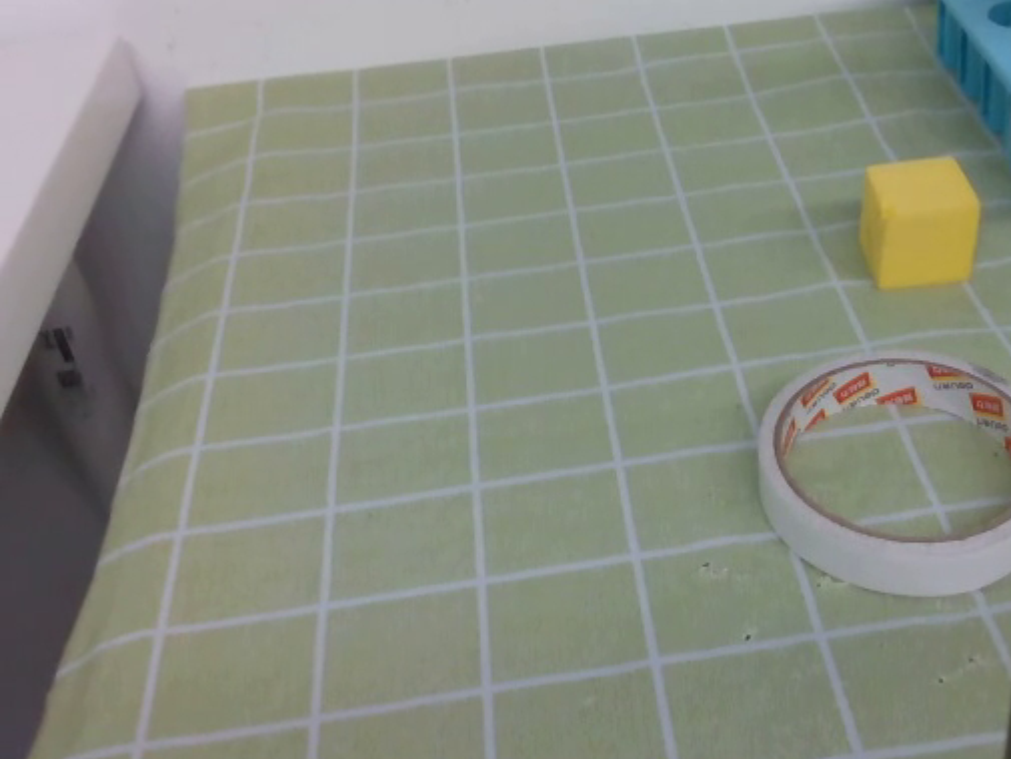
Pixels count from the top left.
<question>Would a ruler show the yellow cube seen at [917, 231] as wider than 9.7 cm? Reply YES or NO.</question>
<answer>NO</answer>
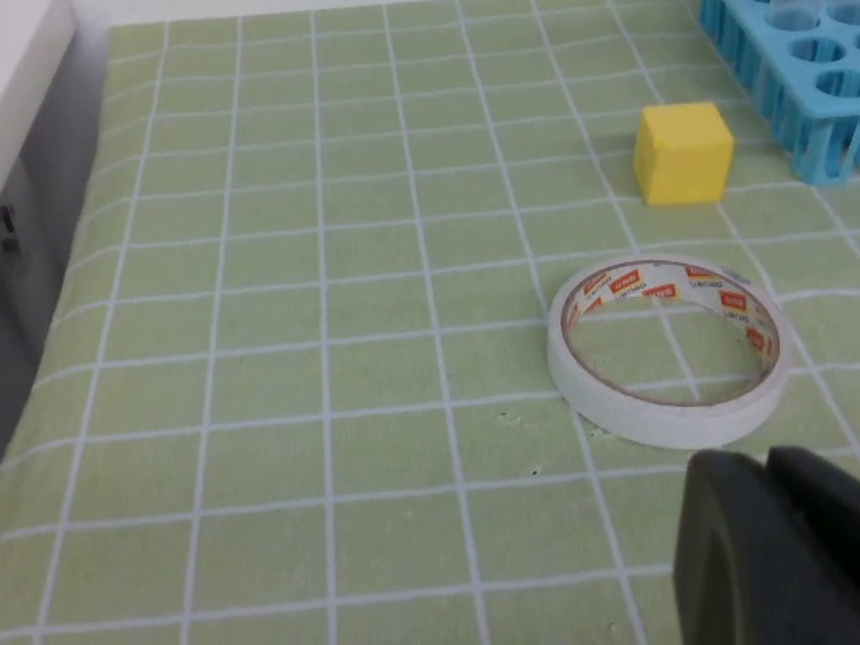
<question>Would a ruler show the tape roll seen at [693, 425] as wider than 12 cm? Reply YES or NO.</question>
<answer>NO</answer>
